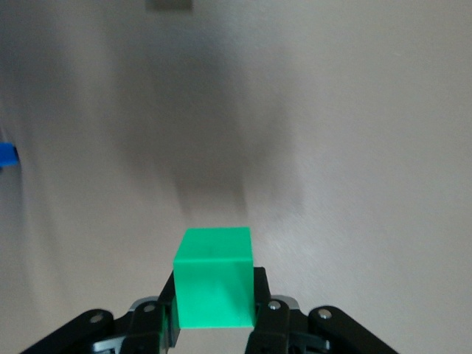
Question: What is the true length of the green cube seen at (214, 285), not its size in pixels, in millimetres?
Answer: 50

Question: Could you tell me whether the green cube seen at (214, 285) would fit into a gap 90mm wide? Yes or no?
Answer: Yes

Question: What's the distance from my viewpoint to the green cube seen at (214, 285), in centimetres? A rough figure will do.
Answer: 12

